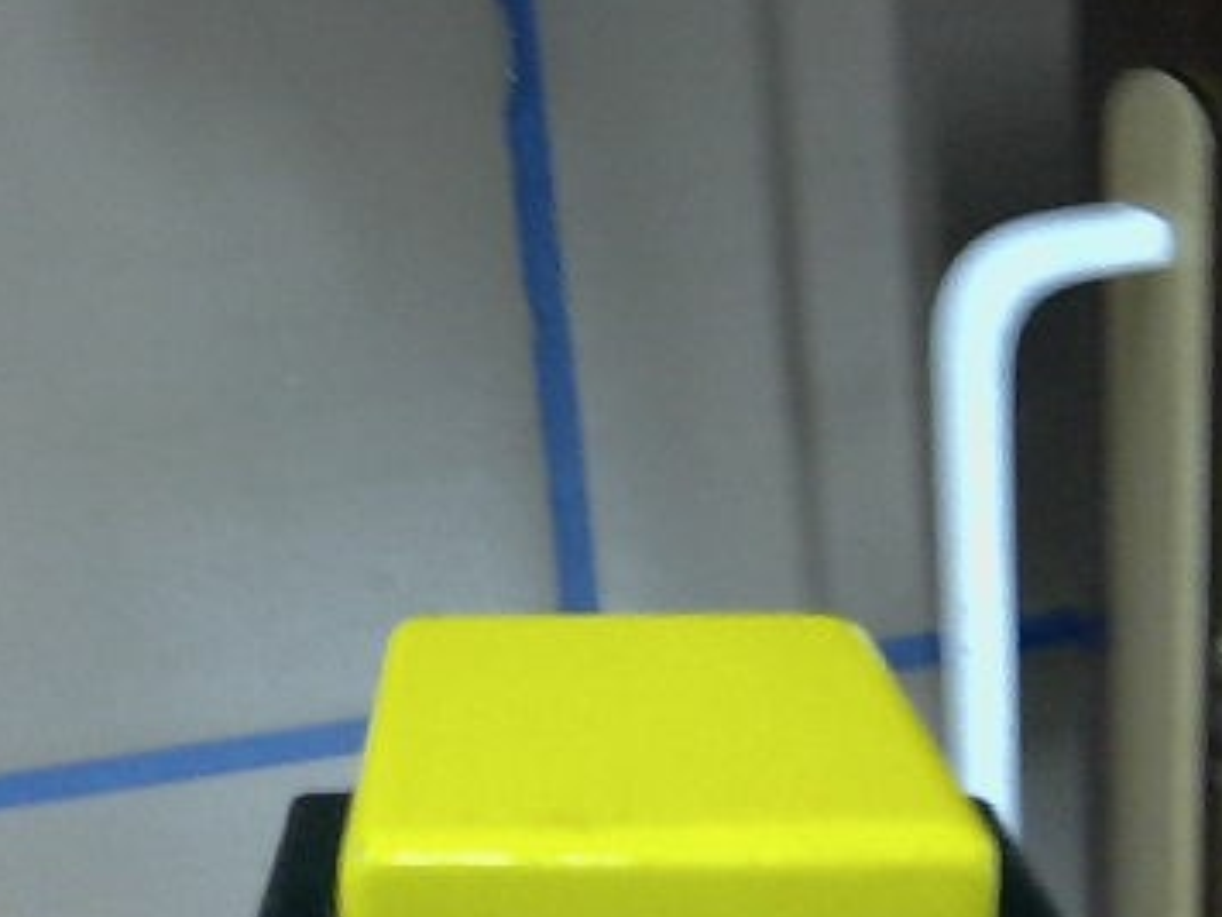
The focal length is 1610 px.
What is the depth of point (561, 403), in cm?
38.7
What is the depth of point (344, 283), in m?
0.376
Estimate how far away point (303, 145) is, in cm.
36.6
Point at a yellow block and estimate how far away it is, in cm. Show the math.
Position in the image: (667, 884)
Edge pixels: (341, 904), (993, 904)
Apparent size = 993 − 341 = 652 px
Real size ≈ 4.9 cm
Distance from the camera = focal length × real size / apparent size = 1610 × 4.9 / 652 = 12.1 cm
